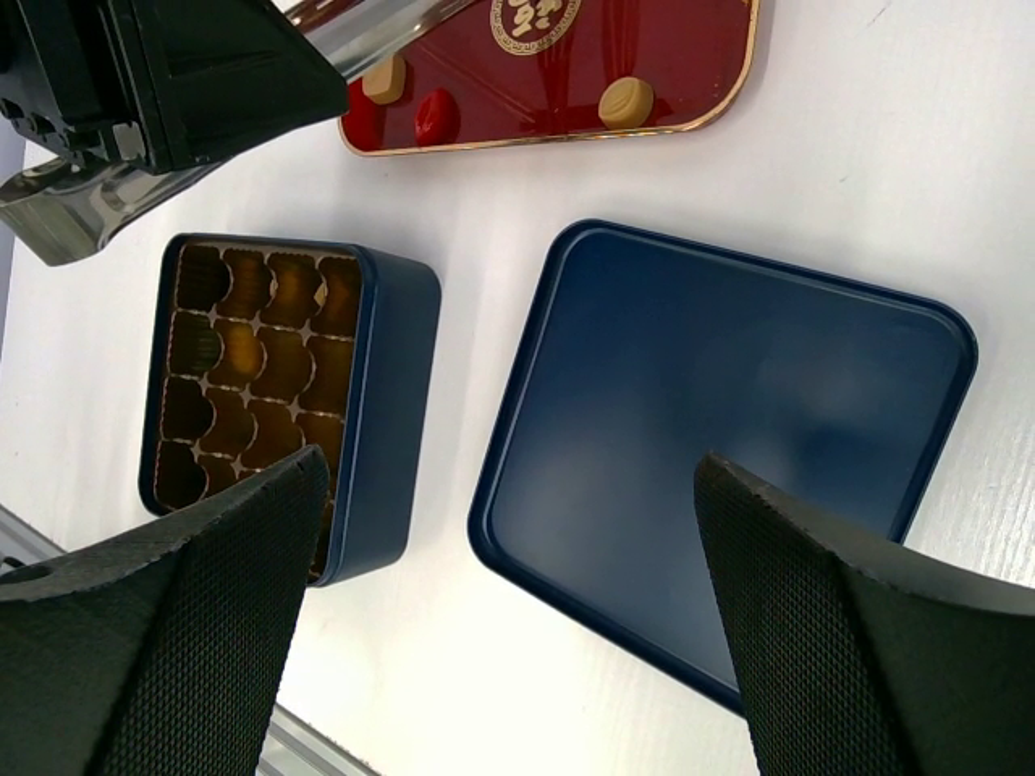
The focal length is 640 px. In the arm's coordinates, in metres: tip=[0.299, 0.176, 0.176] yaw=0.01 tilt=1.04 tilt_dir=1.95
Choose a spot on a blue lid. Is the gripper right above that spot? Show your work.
Blue lid: at (670, 351)
Spot straight below the gripper: (697, 447)
Offset right in the image: about -0.012 m
Offset up in the image: about 0.044 m
Image right, in the arm's axes = (cos(yaw), sin(yaw)) = (cos(0.01), sin(0.01)) = (1.000, 0.010)
Image up, in the arm's axes = (-sin(yaw), cos(yaw)) = (-0.010, 1.000)
Move = offset right * image right + offset up * image up = -0.012 * (1.000, 0.010) + 0.044 * (-0.010, 1.000) = (-0.012, 0.044) m
Goal = tip + move = (0.299, 0.176) + (-0.012, 0.044) = (0.287, 0.220) m
Length of the move = sqrt((-0.012)^2 + 0.044^2) = 0.046 m
Lined up (within 0.02 m)? 0.046 >= 0.02, so no
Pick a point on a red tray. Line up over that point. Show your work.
Red tray: at (526, 81)
Spot straight below the gripper: (697, 447)
Offset right in the image: about -0.085 m
Offset up in the image: about 0.191 m
Image right, in the arm's axes = (cos(yaw), sin(yaw)) = (cos(0.01), sin(0.01)) = (1.000, 0.010)
Image up, in the arm's axes = (-sin(yaw), cos(yaw)) = (-0.010, 1.000)
Move = offset right * image right + offset up * image up = -0.085 * (1.000, 0.010) + 0.191 * (-0.010, 1.000) = (-0.087, 0.190) m
Goal = tip + move = (0.299, 0.176) + (-0.087, 0.190) = (0.212, 0.366) m
Length of the move = sqrt((-0.087)^2 + 0.190^2) = 0.209 m
Lined up to begin with (within 0.02 m)? 0.209 >= 0.02, so no
